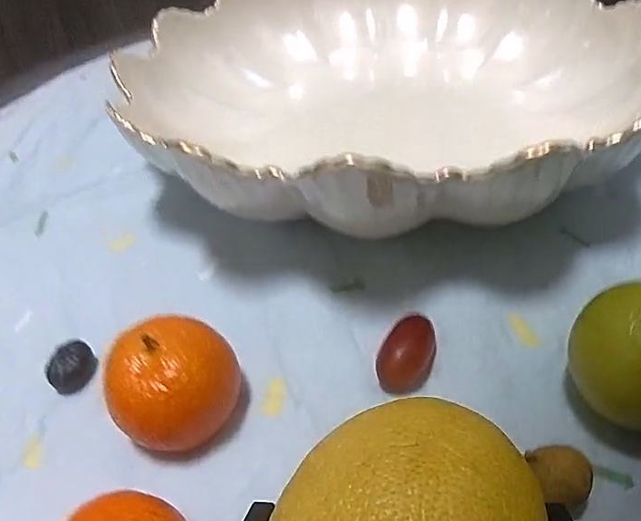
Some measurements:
The distance from the camera to the point at (284, 129) is 308 millimeters.
Measured from the camera, the point at (587, 369) is 149 millimeters away.
From the look of it, the point at (480, 182) is 174 millimeters from the camera.
From the viewpoint of this photo, the point at (546, 514) is 87 millimeters away.
The Euclidean distance from the point at (284, 129) to the point at (457, 325) measures 161 millimeters.
